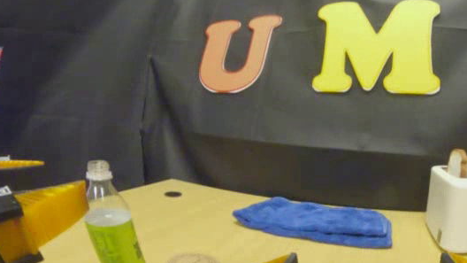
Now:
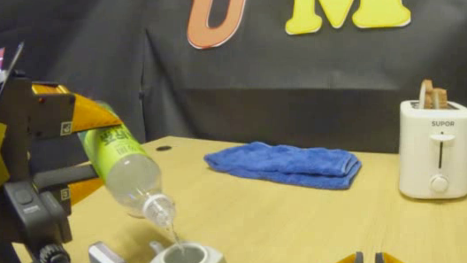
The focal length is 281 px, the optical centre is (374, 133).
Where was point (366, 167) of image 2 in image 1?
[395, 225]
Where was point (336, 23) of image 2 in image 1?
[366, 85]
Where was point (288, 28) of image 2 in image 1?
[316, 85]
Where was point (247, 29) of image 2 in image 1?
[268, 79]
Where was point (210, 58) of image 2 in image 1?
[226, 104]
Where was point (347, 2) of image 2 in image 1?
[378, 64]
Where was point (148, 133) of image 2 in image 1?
[146, 172]
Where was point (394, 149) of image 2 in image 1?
[419, 207]
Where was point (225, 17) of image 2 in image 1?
[244, 62]
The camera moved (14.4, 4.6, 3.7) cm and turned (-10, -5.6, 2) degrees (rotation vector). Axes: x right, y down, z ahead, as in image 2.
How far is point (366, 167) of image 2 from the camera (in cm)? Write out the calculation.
In image 1: (395, 225)
Lens distortion: too large to triangulate
Depth ≈ 64.2 cm
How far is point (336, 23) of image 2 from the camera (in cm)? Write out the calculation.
In image 1: (366, 85)
Lens distortion: too large to triangulate
Depth ≈ 69.1 cm
